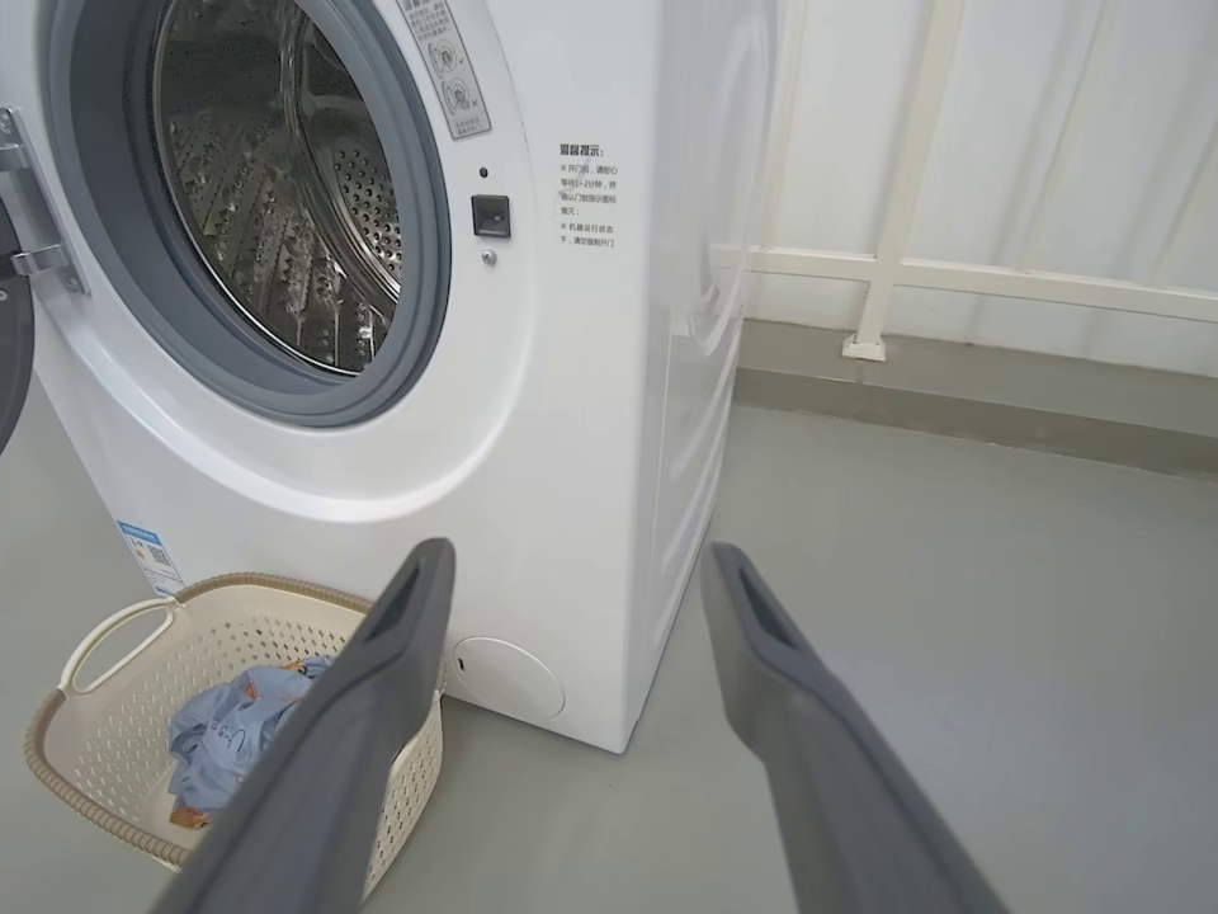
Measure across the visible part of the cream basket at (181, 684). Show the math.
Real span ≈ 22.0 cm
Edge pixels: (86, 816), (262, 575)
Span in pixels = √((262 − 86)² + (816 − 575)²) = 298 px
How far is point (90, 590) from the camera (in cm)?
76.6
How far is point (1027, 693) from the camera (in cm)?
60.5
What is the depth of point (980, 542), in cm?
80.1
